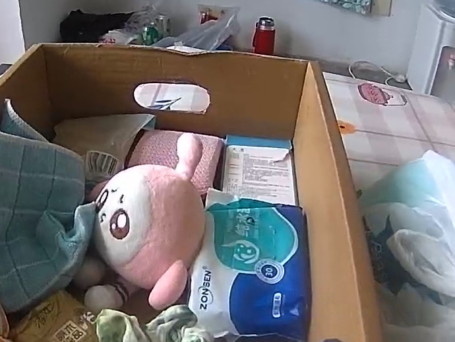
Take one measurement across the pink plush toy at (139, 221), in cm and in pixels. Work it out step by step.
True span ≈ 7.9 cm
Edges: (95, 221), (206, 221)
Span in the image = 206 - 95 = 111 px
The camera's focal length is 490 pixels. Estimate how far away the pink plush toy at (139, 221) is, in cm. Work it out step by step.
Depth = focal length · true span / span in the image = 490 · 7.9 / 111 = 34.9 cm
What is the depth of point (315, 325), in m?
0.30
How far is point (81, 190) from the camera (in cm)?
40.1
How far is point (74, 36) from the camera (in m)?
1.82
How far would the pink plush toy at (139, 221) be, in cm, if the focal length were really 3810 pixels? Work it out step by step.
Depth = focal length · true span / span in the image = 3810 · 7.9 / 111 = 271.2 cm
